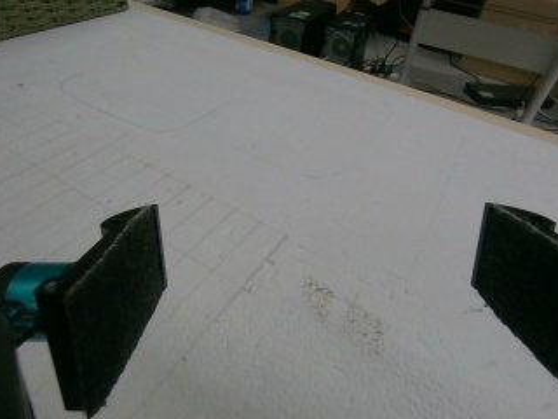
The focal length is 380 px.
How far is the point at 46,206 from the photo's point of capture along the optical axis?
232mm

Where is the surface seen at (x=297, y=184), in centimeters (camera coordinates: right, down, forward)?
(1.3, -1.8, 27.4)

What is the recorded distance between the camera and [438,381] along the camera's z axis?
0.175 meters

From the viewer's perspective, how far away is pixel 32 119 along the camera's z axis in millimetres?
303

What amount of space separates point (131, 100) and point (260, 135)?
0.125 metres

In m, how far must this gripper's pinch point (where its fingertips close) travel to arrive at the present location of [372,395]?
0.099

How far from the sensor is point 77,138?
289 mm

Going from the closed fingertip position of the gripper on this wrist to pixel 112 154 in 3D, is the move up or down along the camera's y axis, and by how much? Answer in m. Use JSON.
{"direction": "up", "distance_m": 0.047}

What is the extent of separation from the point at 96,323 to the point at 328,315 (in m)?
0.146

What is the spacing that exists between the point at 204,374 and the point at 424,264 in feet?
0.463

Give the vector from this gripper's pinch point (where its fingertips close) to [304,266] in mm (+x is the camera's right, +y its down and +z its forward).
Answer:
(6, 26, 106)

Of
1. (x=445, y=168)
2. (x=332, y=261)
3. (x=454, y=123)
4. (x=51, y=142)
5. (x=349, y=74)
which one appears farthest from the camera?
(x=349, y=74)

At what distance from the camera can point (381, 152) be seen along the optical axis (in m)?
0.318

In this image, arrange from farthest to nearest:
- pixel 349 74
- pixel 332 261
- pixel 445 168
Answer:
pixel 349 74, pixel 445 168, pixel 332 261

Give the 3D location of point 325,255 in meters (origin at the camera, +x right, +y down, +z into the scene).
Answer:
(0.027, 0.027, 0.226)

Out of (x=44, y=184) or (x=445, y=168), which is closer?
(x=44, y=184)

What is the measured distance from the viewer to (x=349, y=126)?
1.129ft

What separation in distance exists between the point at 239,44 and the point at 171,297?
1.244 ft

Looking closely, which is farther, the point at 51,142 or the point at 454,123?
the point at 454,123

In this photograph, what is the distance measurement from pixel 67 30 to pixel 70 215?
342 millimetres

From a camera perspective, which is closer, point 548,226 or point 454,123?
point 548,226

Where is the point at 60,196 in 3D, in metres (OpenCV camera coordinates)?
(-0.140, -0.008, 0.241)

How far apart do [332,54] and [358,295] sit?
5.547 feet

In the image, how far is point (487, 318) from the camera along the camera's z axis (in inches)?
8.03

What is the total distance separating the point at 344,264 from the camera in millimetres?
223

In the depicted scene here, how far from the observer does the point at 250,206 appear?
25.1cm

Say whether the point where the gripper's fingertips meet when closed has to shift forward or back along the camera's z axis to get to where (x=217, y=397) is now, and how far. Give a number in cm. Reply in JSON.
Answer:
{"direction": "forward", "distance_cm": 4.8}
